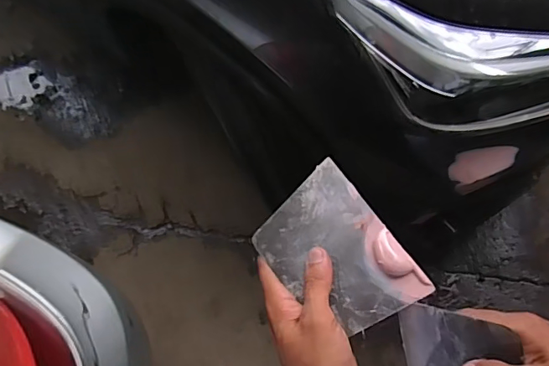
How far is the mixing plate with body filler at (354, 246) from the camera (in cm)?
40.7
